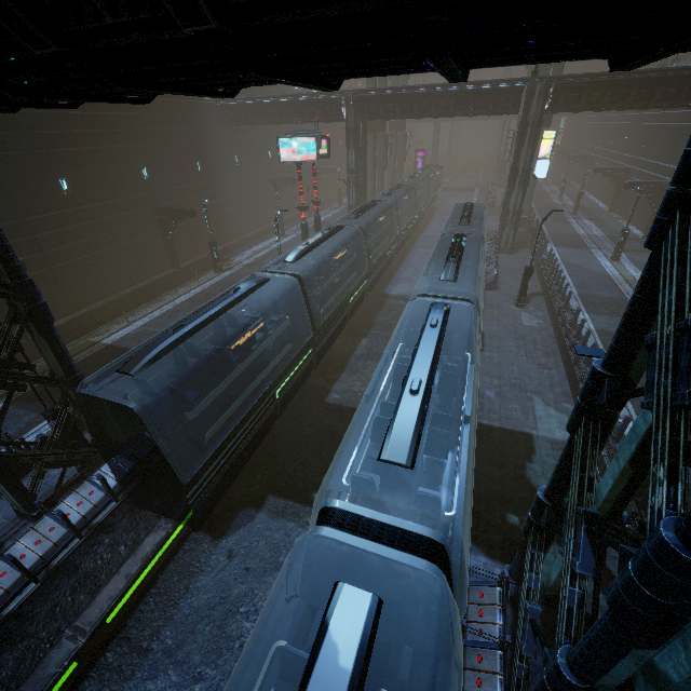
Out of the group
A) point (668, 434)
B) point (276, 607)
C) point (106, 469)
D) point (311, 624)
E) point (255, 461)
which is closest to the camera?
point (668, 434)

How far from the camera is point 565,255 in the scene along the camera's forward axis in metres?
29.2

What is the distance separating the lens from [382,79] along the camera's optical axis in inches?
1355

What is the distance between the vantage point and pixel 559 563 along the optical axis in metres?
7.39

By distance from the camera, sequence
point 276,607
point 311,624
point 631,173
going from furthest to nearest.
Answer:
point 631,173
point 276,607
point 311,624

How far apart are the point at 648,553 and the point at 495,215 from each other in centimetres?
4583

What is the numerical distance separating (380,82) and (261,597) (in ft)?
138

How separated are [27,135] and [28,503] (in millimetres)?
20125

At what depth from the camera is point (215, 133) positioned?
31656 mm

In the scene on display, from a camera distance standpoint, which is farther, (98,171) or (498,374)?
(98,171)

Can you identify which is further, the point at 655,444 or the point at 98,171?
the point at 98,171

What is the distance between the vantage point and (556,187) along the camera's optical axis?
58438mm

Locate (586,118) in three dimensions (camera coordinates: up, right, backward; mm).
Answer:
(40250, 42736, -61188)

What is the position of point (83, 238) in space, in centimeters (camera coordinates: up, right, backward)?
(701, -1707, -2253)

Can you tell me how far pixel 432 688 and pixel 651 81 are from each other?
3217cm

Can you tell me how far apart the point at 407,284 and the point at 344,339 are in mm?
9620

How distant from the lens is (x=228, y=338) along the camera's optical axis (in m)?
12.8

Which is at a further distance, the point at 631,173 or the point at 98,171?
the point at 631,173

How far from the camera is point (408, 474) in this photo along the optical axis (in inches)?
302

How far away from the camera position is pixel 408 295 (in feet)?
85.0

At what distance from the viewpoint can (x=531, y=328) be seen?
19.1 metres

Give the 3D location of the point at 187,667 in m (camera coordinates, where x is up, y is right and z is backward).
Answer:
(-7.71, -3.78, -8.27)

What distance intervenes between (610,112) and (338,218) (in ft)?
140
